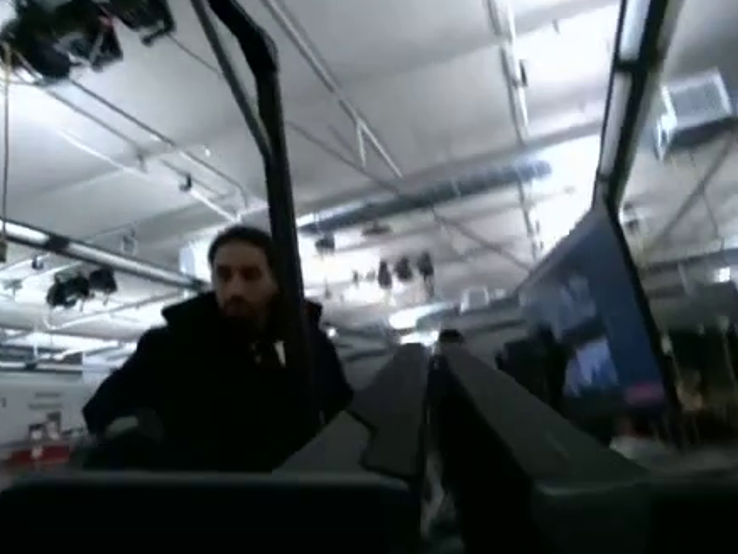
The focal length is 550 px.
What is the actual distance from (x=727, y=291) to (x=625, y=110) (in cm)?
250.8

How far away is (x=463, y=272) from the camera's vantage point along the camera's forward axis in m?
5.124

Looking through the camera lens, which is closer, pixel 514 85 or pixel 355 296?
pixel 514 85

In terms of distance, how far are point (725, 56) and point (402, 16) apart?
1.899 m

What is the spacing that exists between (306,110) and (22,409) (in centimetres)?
388.1

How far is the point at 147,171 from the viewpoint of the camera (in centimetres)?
347.2

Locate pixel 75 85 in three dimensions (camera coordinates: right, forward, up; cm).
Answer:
(-144.7, 271.7, 94.6)

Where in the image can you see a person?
[220, 385]

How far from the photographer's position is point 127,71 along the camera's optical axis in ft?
8.864

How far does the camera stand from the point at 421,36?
274.1 cm

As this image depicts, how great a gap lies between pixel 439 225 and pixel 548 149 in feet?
3.761

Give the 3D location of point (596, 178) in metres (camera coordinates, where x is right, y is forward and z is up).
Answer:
(1.754, 4.159, 0.759)

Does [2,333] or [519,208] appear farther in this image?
[2,333]

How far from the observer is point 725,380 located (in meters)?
4.597

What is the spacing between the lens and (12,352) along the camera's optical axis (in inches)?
197.07

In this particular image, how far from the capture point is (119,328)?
5.135 meters

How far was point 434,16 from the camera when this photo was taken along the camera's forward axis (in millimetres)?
2622

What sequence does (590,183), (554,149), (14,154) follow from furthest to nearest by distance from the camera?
(590,183) > (554,149) > (14,154)
